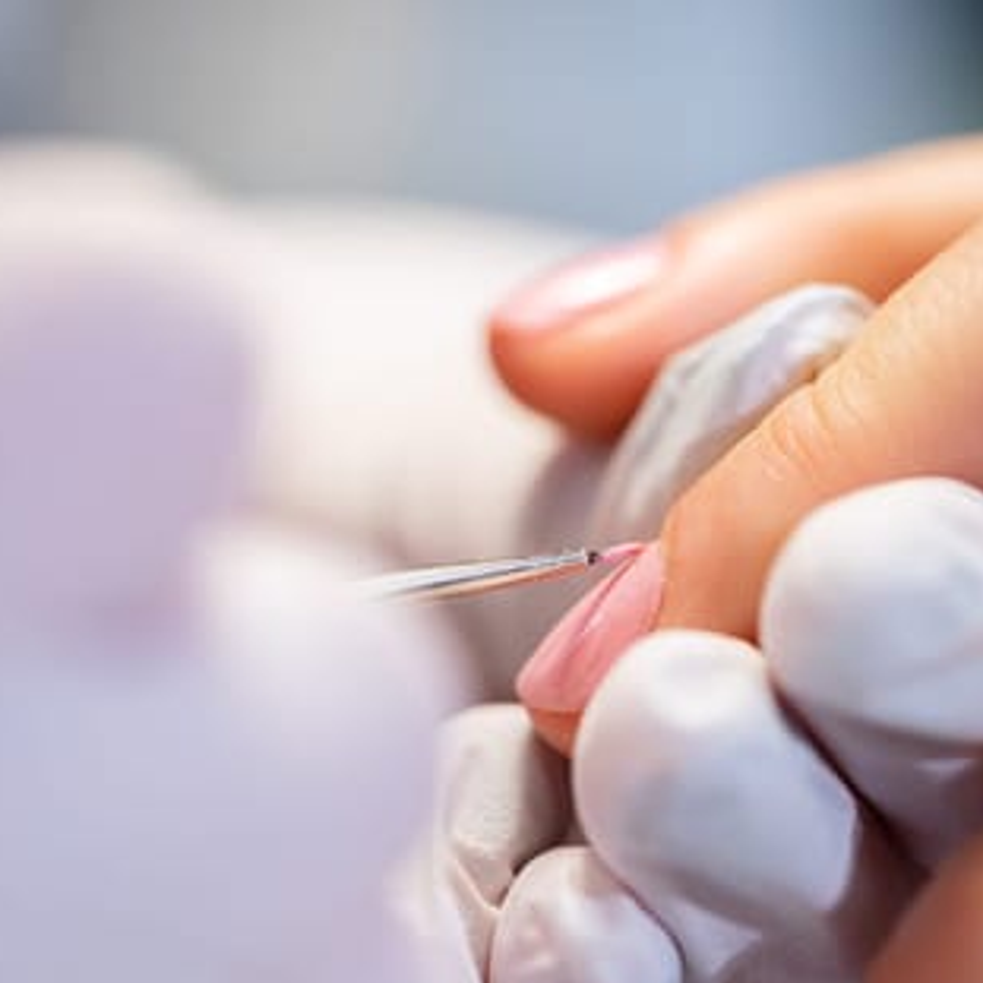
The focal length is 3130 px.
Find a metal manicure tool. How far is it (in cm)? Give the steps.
Pixel: (488, 573)
Edges: (358, 592), (636, 551)
Size in the image = sqrt((636 - 358)^2 + (592 - 551)^2) = 281 px
True size: about 2.1 cm
Distance from the camera = focal length * true size / size in the image = 3130 * 2.1 / 281 = 23.4 cm
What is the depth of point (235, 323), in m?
0.181
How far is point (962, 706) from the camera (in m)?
0.210
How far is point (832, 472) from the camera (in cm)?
22.3
